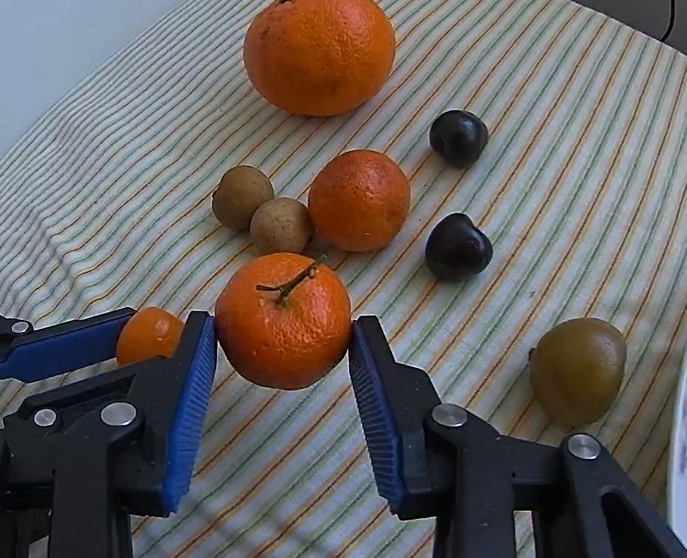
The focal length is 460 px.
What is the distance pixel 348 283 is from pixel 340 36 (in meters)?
0.101

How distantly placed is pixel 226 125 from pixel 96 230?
0.087 meters

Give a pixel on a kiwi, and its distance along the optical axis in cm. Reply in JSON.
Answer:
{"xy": [580, 369], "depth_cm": 12.2}

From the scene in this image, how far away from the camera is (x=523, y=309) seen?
6.20 inches

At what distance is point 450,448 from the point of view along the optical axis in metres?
0.076

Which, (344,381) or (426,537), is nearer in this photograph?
(426,537)

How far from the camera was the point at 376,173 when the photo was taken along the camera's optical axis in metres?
0.157

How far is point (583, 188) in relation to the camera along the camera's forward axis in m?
0.172

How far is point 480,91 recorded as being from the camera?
20.2 cm

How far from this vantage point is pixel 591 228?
164mm

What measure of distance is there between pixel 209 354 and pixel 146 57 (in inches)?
10.09

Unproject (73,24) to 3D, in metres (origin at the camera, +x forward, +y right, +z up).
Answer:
(0.248, -0.187, 0.176)

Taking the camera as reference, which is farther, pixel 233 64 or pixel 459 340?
pixel 233 64

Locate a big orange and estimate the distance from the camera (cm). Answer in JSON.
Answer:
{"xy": [317, 50], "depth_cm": 17.4}

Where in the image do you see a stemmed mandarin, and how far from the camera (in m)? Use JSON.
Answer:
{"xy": [283, 320], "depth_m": 0.108}

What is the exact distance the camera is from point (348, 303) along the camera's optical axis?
121mm

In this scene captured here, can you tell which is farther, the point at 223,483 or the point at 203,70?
the point at 203,70

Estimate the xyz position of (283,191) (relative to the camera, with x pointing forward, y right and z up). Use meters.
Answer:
(0.199, -0.026, 0.038)

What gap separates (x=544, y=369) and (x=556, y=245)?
0.055 m

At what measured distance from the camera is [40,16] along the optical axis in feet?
0.740

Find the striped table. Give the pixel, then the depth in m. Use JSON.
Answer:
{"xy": [613, 156], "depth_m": 0.174}
